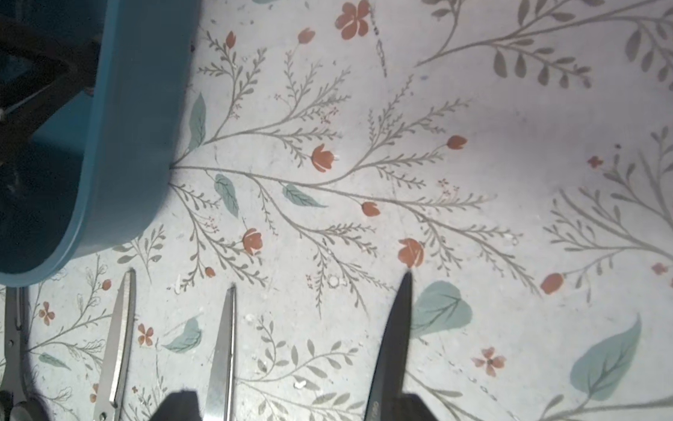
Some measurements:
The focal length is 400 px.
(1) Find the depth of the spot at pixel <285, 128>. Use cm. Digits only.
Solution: 19.6
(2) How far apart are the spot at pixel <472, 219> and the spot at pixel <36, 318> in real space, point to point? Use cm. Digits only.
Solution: 27.8
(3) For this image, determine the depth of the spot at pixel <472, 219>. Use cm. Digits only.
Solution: 17.4
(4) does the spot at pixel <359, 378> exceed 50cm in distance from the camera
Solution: No.
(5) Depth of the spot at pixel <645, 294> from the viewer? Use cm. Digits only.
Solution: 15.9
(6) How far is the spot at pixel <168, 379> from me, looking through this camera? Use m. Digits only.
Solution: 0.224
